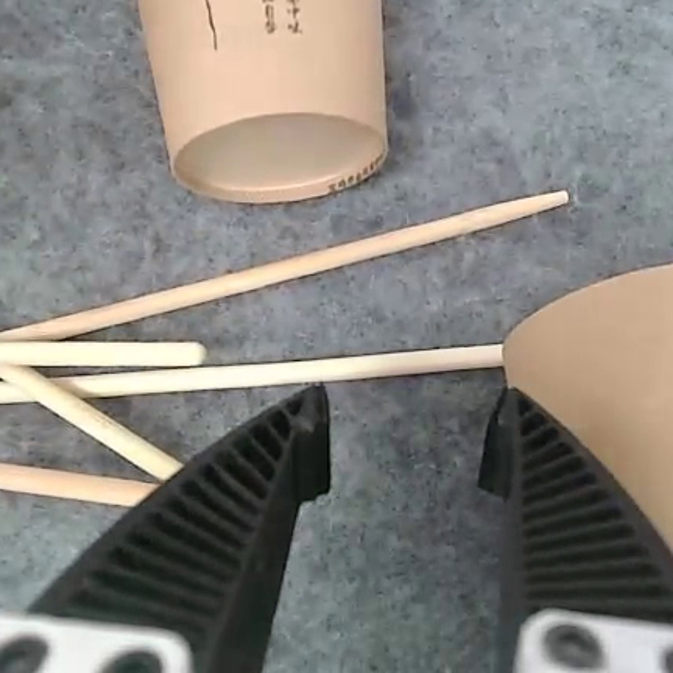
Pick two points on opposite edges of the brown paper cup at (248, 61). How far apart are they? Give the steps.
True size ≈ 5.4 cm
Opposite edges: (152, 66), (382, 56)
Apparent size = sqrt((382 - 152)^2 + (66 - 56)^2) = 230 px
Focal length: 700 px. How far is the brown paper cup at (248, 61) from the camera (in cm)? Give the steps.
Depth = focal length * true size / apparent size = 700 * 5.4 / 230 = 16.4 cm
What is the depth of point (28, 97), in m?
0.204
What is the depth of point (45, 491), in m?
0.149
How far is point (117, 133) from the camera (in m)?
0.201
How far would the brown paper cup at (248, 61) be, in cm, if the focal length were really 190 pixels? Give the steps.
Depth = focal length * true size / apparent size = 190 * 5.4 / 230 = 4.5 cm
